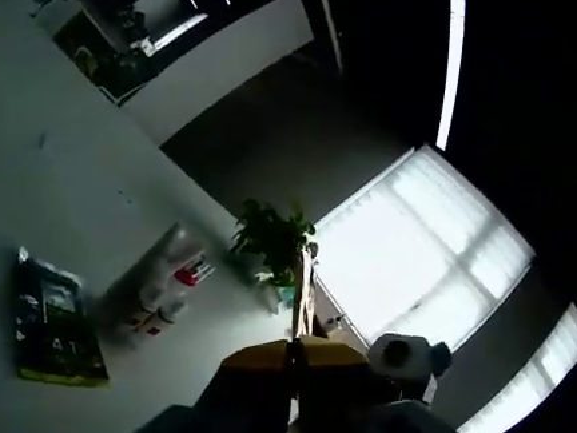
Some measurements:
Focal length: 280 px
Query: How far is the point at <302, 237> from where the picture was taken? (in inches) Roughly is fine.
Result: About 45 inches
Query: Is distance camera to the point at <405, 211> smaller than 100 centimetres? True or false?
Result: False
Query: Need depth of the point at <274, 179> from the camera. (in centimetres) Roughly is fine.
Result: About 304 centimetres
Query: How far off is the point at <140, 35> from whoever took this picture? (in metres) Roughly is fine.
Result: About 2.76 metres
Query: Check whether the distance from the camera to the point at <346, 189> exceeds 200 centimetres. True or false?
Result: True
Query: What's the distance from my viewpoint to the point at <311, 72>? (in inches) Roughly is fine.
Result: About 142 inches
